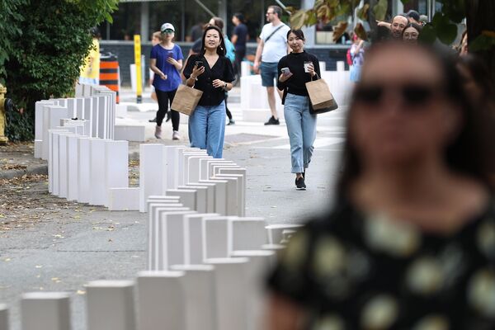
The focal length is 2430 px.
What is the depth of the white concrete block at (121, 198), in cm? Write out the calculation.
Endpoints: (108, 198), (140, 198)
True size ≈ 30.5 cm
Size in pixels = 140 - 108 = 32 px
Depth = focal length * true size / size in pixels = 2430 * 30.5 / 32 = 2316.1 cm
